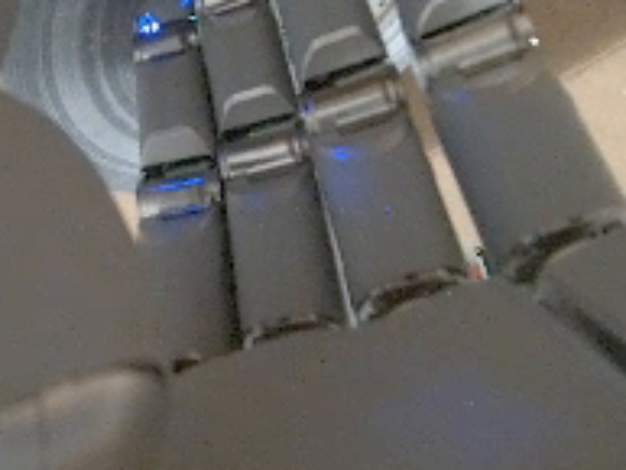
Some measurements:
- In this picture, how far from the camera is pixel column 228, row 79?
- Approx. 11.9 cm.
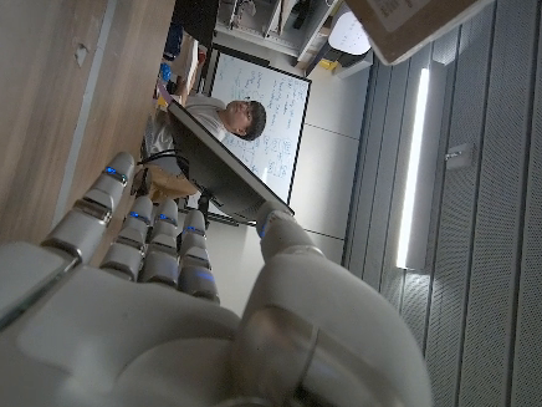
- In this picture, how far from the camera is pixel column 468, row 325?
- Approx. 153.4 cm.
